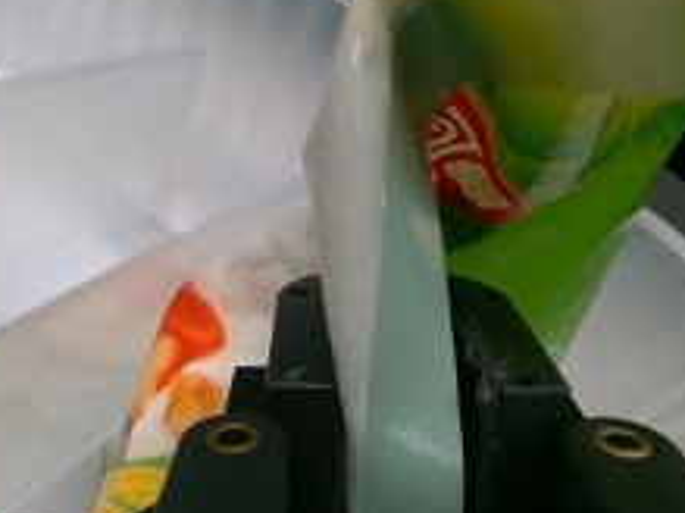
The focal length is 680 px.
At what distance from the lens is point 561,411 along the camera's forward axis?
0.240ft

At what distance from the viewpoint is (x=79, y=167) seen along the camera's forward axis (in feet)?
0.576

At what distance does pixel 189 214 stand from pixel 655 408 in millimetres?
147

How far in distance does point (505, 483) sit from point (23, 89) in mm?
125

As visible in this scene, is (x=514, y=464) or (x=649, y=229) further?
(x=649, y=229)

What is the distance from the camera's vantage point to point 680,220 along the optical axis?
1.466 m

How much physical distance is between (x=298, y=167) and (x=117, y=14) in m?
0.076

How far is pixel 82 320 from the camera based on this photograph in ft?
0.383

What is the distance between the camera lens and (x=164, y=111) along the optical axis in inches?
7.50

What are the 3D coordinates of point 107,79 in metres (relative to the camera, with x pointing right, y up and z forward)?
(-0.056, 0.042, 0.163)

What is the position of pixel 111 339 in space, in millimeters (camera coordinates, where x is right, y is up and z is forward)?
(-42, -15, 122)

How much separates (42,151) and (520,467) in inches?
5.28

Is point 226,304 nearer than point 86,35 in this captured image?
Yes

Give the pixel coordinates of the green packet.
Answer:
(533, 201)

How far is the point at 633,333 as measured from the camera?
6.17 inches

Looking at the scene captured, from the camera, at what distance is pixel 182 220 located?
22.3 cm

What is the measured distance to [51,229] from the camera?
18.3 centimetres

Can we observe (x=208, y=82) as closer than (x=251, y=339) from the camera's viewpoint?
No
